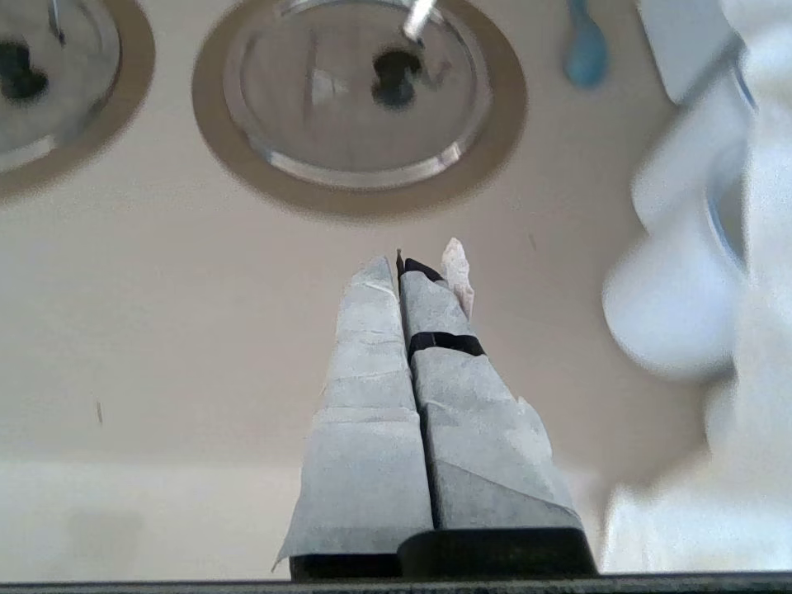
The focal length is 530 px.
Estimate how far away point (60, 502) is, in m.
0.348
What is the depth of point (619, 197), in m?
0.462
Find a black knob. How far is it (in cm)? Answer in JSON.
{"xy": [397, 64], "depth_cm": 49.1}
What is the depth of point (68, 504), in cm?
34.7
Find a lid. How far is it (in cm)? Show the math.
Position in the image: (360, 106)
Edges: (224, 94), (491, 94)
Span in the image = 491 - 224 = 267 px
Actual span ≈ 24.4 cm
Distance from the camera = focal length * actual span / span in the image = 530 * 24.4 / 267 = 48.4 cm
